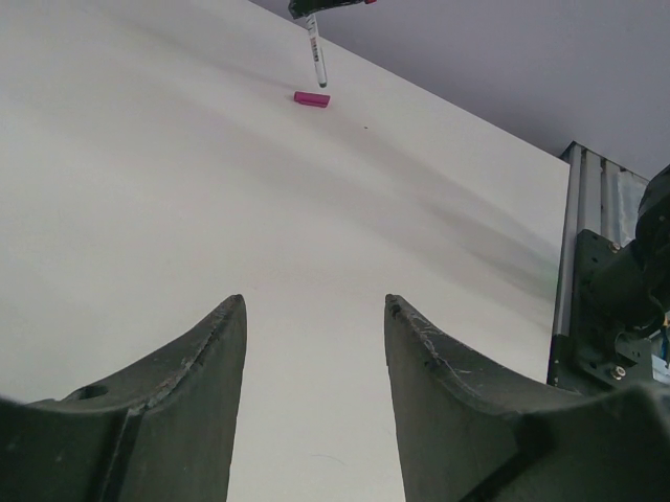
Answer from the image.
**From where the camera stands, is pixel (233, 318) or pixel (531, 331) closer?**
pixel (233, 318)

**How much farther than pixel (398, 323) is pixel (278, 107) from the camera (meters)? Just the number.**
0.372

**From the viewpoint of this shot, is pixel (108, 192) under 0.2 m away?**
no

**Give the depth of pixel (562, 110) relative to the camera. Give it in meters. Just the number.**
0.635

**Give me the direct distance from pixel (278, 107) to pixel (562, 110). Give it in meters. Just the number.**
0.407

